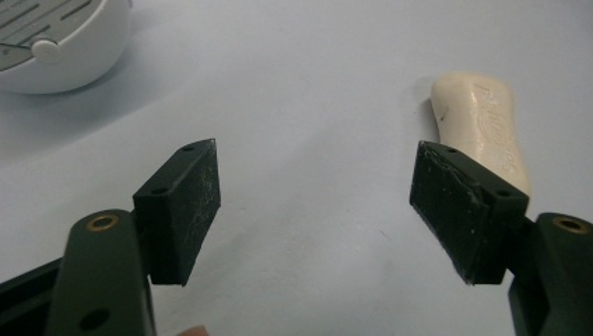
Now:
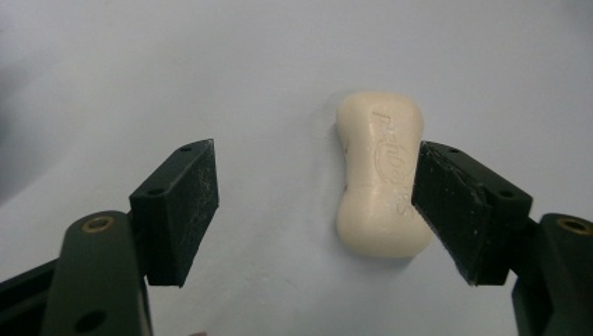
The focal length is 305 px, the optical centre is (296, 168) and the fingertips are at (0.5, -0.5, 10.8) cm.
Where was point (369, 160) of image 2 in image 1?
[472, 122]
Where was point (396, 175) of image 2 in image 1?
[499, 137]
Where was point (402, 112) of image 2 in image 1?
[499, 89]
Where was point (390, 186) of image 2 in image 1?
[495, 146]
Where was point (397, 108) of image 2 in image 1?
[495, 85]
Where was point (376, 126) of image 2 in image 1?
[478, 95]
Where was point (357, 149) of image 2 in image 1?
[458, 113]
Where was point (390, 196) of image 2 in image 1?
[495, 155]
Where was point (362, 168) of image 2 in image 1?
[465, 129]
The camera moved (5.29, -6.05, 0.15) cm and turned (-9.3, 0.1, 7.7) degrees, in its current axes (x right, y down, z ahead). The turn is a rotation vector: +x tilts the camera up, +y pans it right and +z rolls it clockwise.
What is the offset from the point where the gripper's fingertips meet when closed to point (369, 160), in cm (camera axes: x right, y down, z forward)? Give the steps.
Same point in image 1: (472, 122)
Lens distortion: small
With the camera's turn undone = (472, 122) rotated by (9.3, -0.1, -7.7) degrees = (468, 45)
Disparity in y = 45 − 160 = -115 px
Pixels from centre = 45 − 168 = -123 px
Depth = (focal length × move down − pixels from centre × move ahead) ÷ disparity = (305 × (-6.05) − (-123) × 0.15) ÷ (-115) = (-1845.25 − (-18.45)) ÷ (-115) = -1826.8 ÷ (-115) = 15.9 cm
Right of the camera = (x − centre x) × depth ÷ focal length = (369 − 296) × 15.9 ÷ 305 = 3.8 cm
Down from the camera = (y − centre y) × depth ÷ focal length = (160 − 168) × 15.9 ÷ 305 = -0.4 cm
From the fingertips = (right, down, depth) − fingertips = (3.8, -0.4, 15.9) − (0.5, -0.5, 10.8) = (3.3, 0.1, 5.1) cm
If I closed now, would that point be between the fingertips? no
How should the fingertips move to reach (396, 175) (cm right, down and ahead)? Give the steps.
Same point in image 1: (499, 137)
Lens distortion: small
With the camera's turn undone = (499, 137) rotated by (9.3, -0.1, -7.7) degrees = (496, 58)
Disparity in y = 58 − 175 = -117 px
Pixels from centre = 58 − 168 = -110 px
Depth = (focal length × move down − pixels from centre × move ahead) ÷ disparity = (305 × (-6.05) − (-110) × 0.15) ÷ (-117) = (-1845.25 − (-16.5)) ÷ (-117) = -1828.75 ÷ (-117) = 15.6 cm
Right of the camera = (x − centre x) × depth ÷ focal length = (396 − 296) × 15.6 ÷ 305 = 5.1 cm
Down from the camera = (y − centre y) × depth ÷ focal length = (175 − 168) × 15.6 ÷ 305 = 0.4 cm
From the fingertips = (right, down, depth) − fingertips = (5.1, 0.4, 15.6) − (0.5, -0.5, 10.8) = (4.6, 0.9, 4.8) cm
If I closed now, would that point be between the fingertips? no
